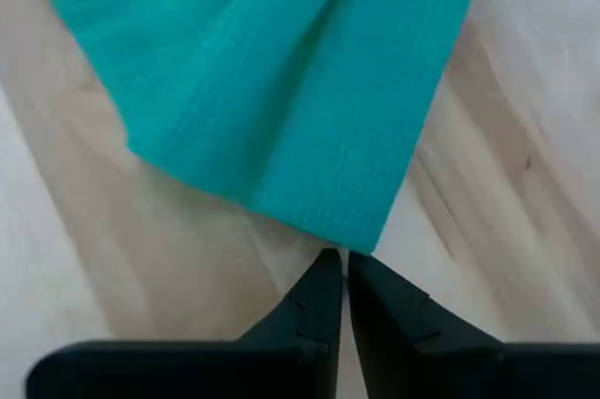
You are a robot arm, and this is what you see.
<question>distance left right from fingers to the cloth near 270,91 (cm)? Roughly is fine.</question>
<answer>Estimate: 2 centimetres to the left.</answer>
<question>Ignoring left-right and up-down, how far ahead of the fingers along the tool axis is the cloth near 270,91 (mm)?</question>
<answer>Looks like 18 millimetres.</answer>
